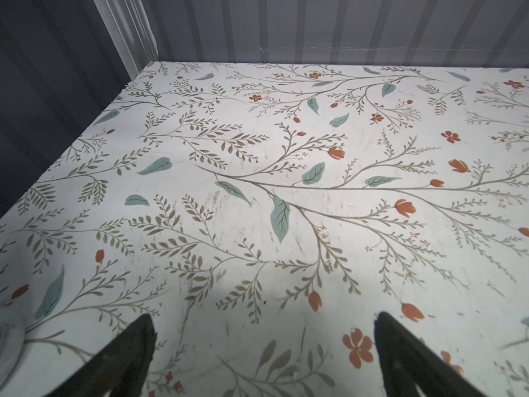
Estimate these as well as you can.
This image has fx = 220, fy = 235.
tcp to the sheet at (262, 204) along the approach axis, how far Close to 100 millimeters.
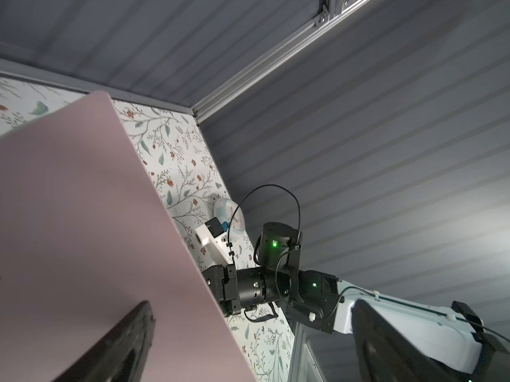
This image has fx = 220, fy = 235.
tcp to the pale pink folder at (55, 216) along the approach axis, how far Close to 15 millimeters.
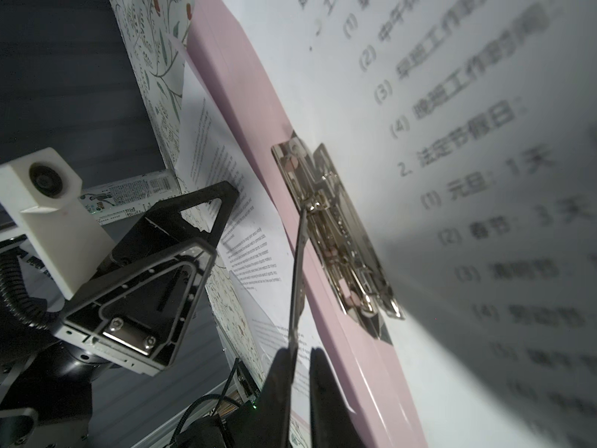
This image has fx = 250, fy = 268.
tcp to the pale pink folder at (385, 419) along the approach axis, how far Close to 6 millimeters.
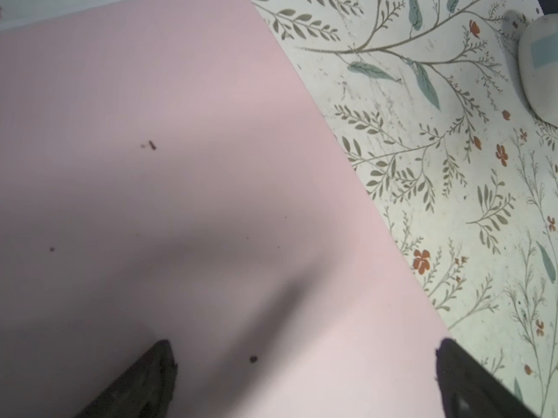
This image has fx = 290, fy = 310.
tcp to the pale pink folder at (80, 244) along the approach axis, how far Close to 14 millimeters.
